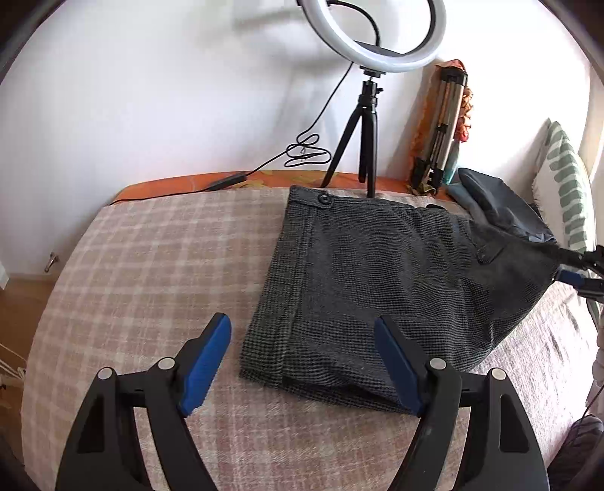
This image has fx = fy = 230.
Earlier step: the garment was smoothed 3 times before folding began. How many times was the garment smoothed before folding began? 3 times
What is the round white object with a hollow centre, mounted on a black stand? A ring light
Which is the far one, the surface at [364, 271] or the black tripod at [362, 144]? black tripod at [362, 144]
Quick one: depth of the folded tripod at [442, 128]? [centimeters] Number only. 34.7
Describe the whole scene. A dark grey checked garment lies on a bed with a pale plaid cover, and a gripper at the right is holding one end of it. Behind it, a ring light on a tripod and a folded tripod stand near a white wall. Another gripper's black arms with blue pads reach in from the bottom of the view.
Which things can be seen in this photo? There is a dark grey checked garment on a plaid bedspread, a ring light on a tripod, a folded tripod, a dark folded item, a patterned pillow, a cable and black gripper arms with blue pads.
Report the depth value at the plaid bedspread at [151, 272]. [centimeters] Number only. 22.4
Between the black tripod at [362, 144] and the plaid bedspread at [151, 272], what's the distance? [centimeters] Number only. 37.7
